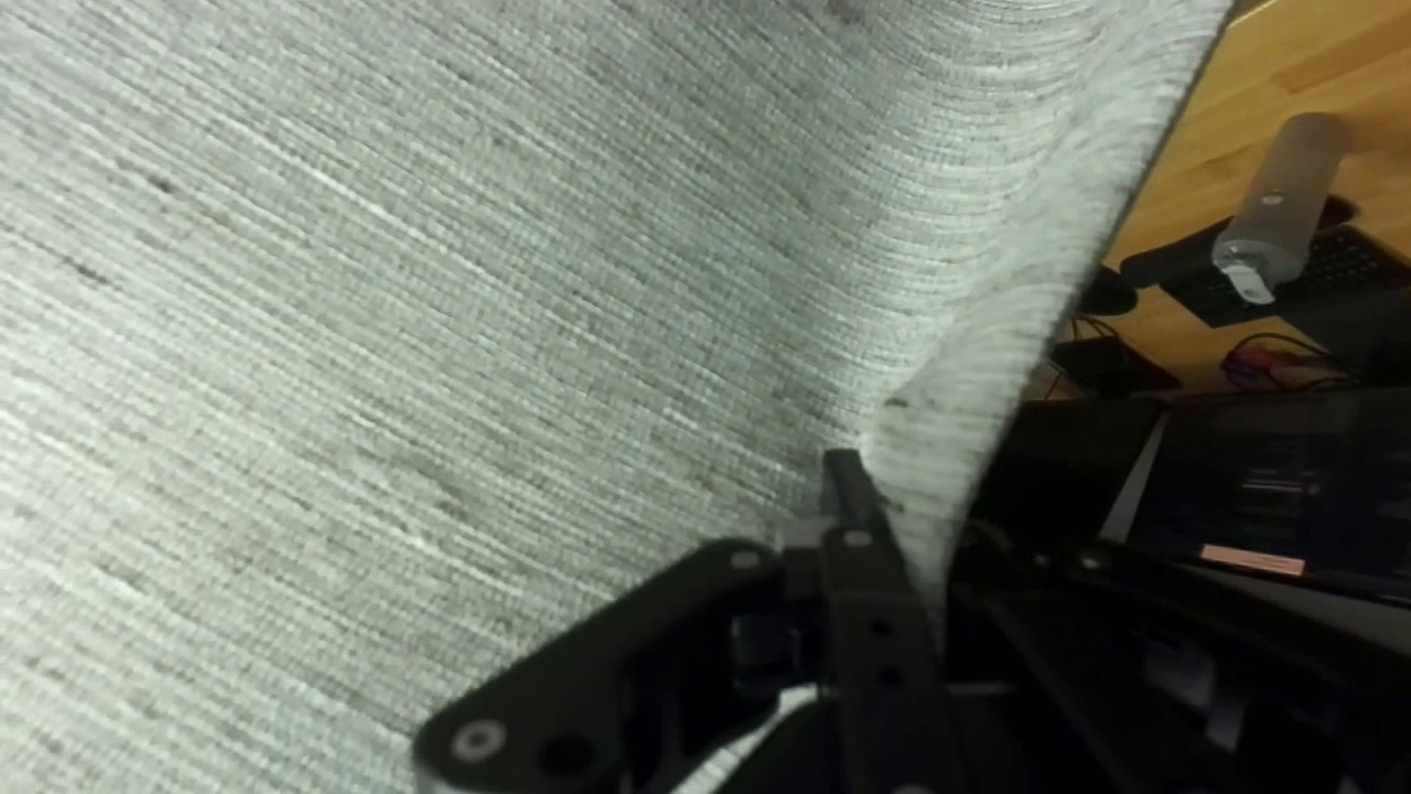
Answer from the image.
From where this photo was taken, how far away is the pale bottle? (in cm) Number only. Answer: 97.3
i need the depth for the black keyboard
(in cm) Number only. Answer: 121.5
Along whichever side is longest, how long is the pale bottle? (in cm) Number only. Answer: 24.5
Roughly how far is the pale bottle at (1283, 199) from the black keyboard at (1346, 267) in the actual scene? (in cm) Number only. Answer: 36.2
